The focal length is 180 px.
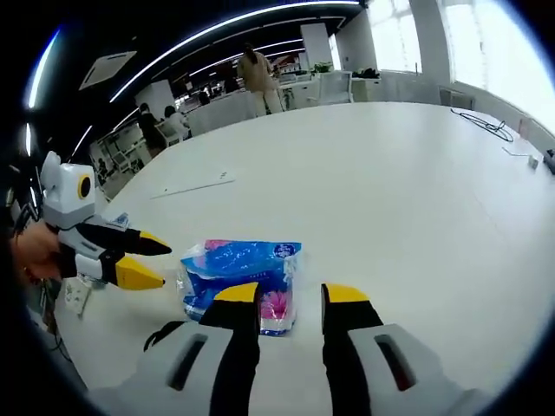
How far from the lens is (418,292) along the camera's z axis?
0.132 metres

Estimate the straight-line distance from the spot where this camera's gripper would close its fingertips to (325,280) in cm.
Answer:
6.1

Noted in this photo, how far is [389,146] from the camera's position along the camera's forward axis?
360mm

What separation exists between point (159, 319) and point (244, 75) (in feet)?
8.545

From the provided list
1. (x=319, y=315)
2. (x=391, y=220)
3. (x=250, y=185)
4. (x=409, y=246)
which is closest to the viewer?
(x=319, y=315)

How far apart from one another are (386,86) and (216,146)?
9.995 feet

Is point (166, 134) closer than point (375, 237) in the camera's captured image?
No

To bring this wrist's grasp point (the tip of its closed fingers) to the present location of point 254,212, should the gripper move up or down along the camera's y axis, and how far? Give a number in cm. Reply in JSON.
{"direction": "up", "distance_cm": 4.0}

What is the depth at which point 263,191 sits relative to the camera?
0.321 m

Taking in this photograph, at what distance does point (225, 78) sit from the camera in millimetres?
2584

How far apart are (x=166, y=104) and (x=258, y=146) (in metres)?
5.832

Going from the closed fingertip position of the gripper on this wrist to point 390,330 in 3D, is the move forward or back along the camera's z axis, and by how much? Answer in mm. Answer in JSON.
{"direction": "back", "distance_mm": 80}

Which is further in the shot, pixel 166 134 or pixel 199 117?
pixel 166 134

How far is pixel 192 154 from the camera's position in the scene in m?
0.633

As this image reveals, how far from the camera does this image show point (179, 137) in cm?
249.4

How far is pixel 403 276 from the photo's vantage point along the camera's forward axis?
0.497 ft

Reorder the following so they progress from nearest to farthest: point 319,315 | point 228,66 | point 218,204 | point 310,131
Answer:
point 319,315
point 218,204
point 310,131
point 228,66

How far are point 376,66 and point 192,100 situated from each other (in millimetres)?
4050

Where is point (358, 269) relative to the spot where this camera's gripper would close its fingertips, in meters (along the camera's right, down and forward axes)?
(0.064, 0.016, 0.047)

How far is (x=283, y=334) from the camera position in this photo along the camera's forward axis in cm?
13.8

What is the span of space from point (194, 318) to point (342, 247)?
0.191 meters

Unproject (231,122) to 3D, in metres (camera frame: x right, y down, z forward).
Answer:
(-0.336, -0.479, 0.988)

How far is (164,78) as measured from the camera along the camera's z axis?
12.262 ft

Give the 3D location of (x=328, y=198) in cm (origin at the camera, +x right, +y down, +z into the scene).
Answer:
(6.2, -0.7, 27.3)

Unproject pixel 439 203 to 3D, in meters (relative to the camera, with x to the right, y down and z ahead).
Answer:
(0.231, 0.001, 0.208)

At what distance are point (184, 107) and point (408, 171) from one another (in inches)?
153.15
